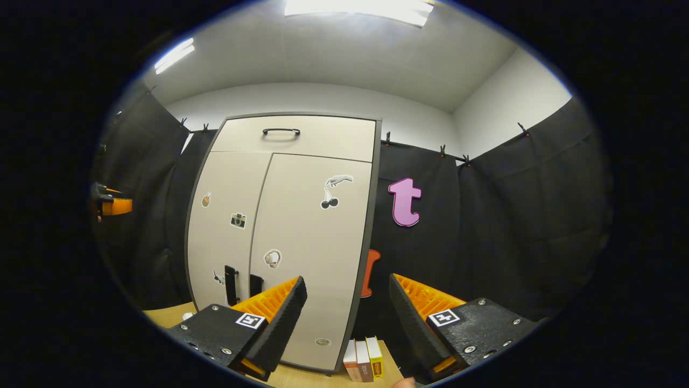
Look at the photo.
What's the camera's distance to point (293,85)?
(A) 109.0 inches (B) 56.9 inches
(B)
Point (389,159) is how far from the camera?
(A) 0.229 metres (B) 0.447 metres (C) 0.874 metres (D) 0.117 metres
(C)
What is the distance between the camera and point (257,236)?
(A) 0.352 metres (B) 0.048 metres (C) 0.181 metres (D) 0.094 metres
(A)
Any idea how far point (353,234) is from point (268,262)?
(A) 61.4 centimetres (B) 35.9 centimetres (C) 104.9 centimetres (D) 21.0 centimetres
(D)
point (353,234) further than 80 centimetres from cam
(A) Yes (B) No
(B)
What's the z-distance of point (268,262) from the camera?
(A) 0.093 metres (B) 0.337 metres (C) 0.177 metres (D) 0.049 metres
(B)
